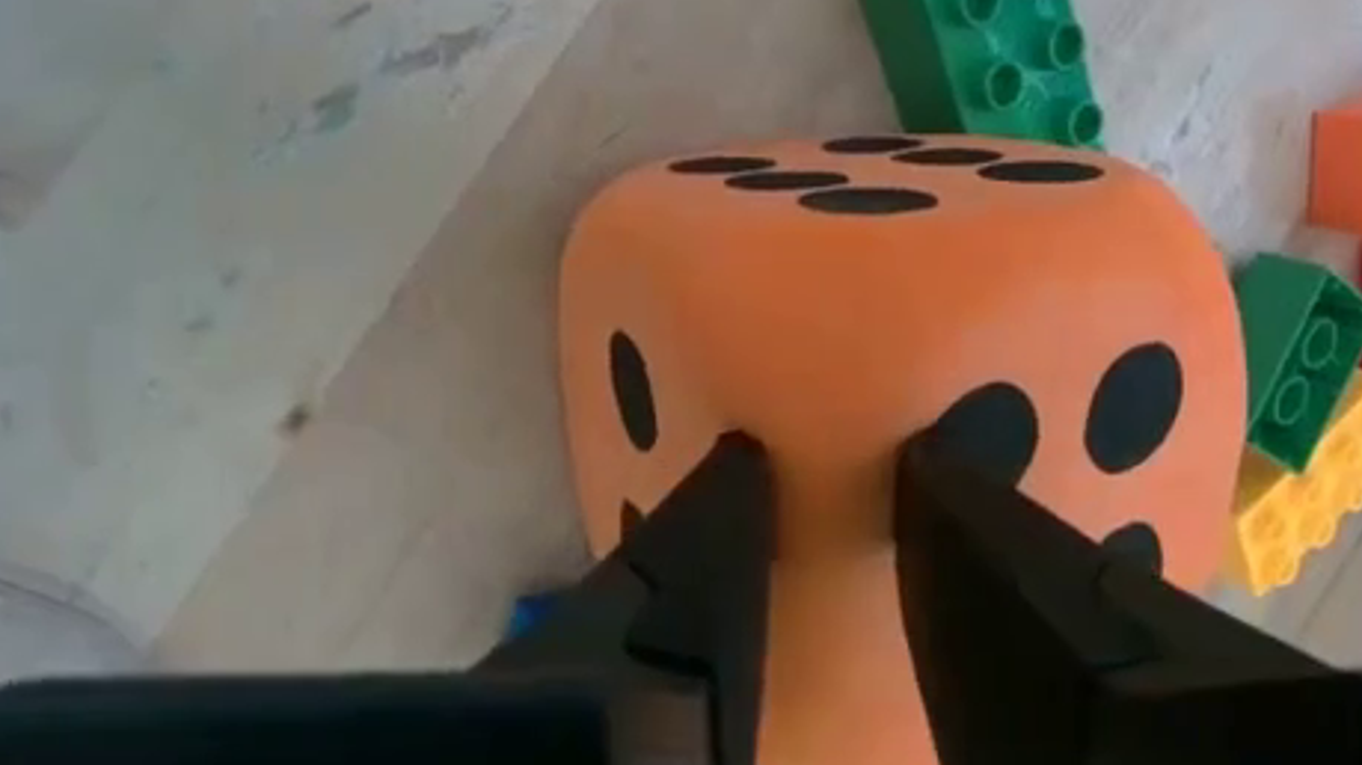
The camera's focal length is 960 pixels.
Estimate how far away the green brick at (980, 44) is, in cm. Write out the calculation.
Real size: about 3.5 cm
Opposite edges: (885, 68), (1075, 22)
Size in pixels = sqrt((1075 - 885)^2 + (68 - 22)^2) = 195 px
Depth = focal length * real size / size in pixels = 960 * 3.5 / 195 = 17.2 cm
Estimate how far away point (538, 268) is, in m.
0.164
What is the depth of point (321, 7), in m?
0.139
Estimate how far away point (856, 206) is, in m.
0.119
